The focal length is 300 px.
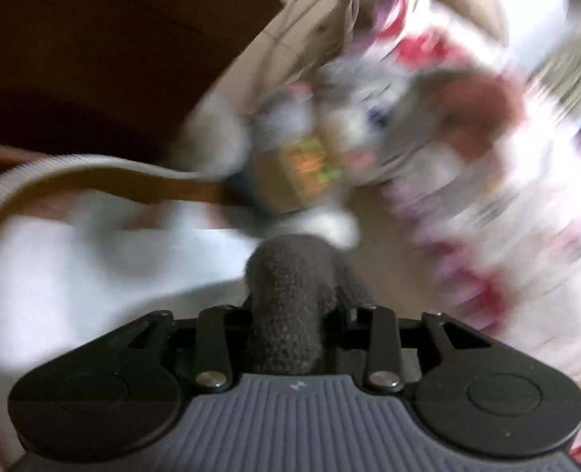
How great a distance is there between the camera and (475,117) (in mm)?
324

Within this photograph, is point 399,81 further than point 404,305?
No

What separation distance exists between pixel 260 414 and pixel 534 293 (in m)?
0.531

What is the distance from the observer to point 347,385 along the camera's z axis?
0.202 feet

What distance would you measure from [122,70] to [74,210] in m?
0.100

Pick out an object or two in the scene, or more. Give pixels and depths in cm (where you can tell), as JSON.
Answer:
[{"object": "dark grey knitted cloth", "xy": [287, 316]}, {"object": "ribbed collar", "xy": [55, 170], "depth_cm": 12.8}]

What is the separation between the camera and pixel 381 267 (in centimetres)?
53.7

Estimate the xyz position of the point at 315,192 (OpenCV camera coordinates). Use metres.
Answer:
(0.030, -0.053, 0.360)

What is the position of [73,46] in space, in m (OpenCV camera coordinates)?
(-0.123, -0.104, 0.107)

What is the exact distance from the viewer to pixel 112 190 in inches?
7.43

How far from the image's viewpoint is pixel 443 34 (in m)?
0.496

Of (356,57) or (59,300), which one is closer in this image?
(59,300)

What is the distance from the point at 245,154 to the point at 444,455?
0.326 meters

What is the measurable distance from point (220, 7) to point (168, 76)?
5.8 centimetres

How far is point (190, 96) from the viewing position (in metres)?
0.193

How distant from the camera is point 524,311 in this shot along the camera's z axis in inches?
14.91

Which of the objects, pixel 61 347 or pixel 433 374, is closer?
pixel 433 374

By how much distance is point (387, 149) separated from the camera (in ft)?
1.221
